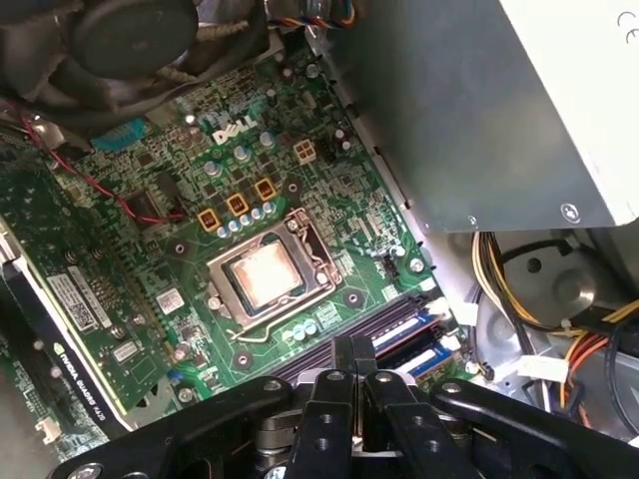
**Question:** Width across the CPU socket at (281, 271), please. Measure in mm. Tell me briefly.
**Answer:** The CPU socket at (281, 271) is approximately 50 mm in width.

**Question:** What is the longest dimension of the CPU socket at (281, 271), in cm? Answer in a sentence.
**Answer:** Measured along its longest side, the CPU socket at (281, 271) is about 7.3 cm.

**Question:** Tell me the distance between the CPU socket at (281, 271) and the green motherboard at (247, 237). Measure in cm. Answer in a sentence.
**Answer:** The green motherboard at (247, 237) lies at a distance from the CPU socket at (281, 271) of about 2.9 cm.

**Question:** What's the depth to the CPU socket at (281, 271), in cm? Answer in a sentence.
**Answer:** Seen from the camera, the CPU socket at (281, 271) lies at a depth of 22.9 cm.

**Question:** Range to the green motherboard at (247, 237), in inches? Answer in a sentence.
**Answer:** The z-distance from the camera to the green motherboard at (247, 237) is 9.1 in.

